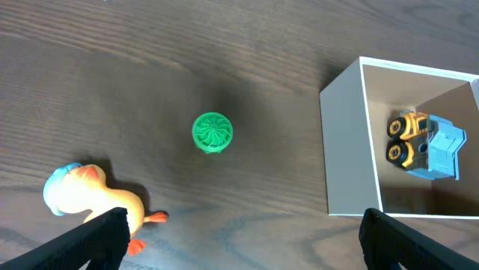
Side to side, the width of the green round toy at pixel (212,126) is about 50 mm.
